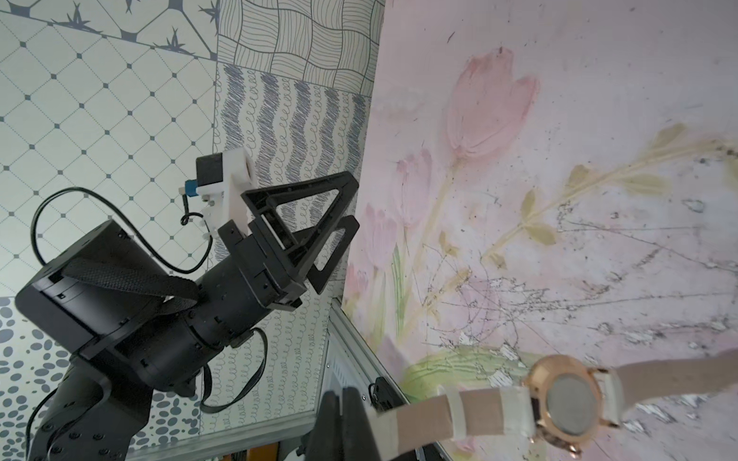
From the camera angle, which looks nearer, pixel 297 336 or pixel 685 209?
pixel 685 209

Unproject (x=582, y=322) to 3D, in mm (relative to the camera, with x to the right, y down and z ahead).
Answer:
(167, 68, 272)

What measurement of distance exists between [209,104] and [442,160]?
358 millimetres

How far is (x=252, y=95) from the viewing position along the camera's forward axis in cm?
49.4

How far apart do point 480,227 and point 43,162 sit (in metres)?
0.566

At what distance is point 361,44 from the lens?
560 mm

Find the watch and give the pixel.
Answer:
(572,403)

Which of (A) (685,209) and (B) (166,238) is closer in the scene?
(A) (685,209)

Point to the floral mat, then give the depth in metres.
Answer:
(623, 98), 0.251 metres

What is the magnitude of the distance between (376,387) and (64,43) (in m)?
0.619

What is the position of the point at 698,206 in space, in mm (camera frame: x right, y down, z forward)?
(201, -14, 219)

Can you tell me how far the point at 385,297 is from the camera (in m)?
0.514

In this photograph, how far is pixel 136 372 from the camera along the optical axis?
0.208 metres

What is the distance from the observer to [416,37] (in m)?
0.453

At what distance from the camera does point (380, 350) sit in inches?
20.63

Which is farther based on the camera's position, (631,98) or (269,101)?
(269,101)

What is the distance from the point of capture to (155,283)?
0.196 metres

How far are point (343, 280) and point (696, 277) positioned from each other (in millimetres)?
538

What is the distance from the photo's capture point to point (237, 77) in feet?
1.562
